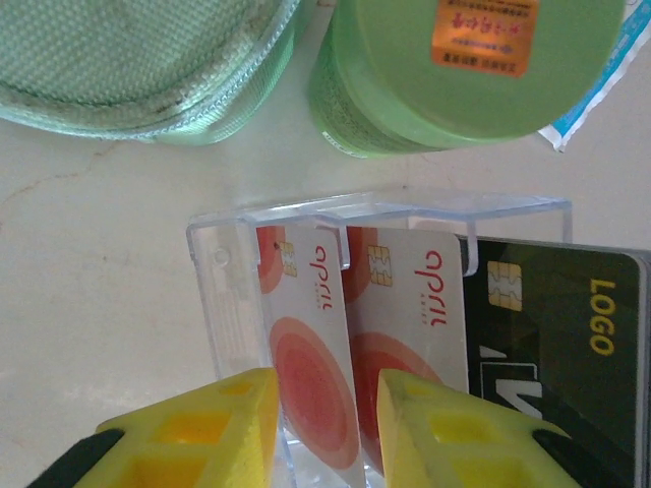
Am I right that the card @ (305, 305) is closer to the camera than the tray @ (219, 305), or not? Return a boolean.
True

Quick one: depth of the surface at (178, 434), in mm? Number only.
72

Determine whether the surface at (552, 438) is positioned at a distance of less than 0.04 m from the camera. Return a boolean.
False

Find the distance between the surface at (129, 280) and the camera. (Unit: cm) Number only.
17.3

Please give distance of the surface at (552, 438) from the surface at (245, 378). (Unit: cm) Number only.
5.7

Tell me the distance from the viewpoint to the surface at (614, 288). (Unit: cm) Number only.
7.4

